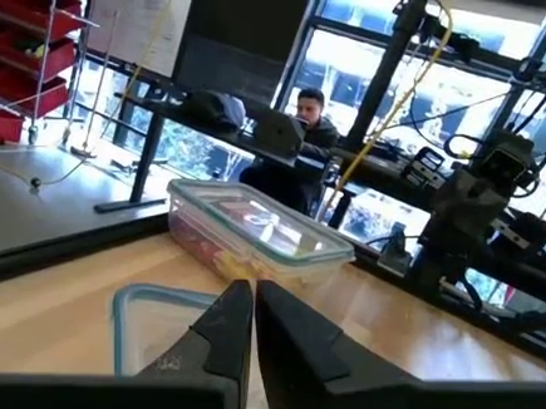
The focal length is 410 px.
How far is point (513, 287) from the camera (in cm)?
76.6
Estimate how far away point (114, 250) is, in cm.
49.0
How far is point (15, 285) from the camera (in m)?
0.362
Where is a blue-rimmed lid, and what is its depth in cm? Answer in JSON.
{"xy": [298, 242], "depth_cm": 56.7}
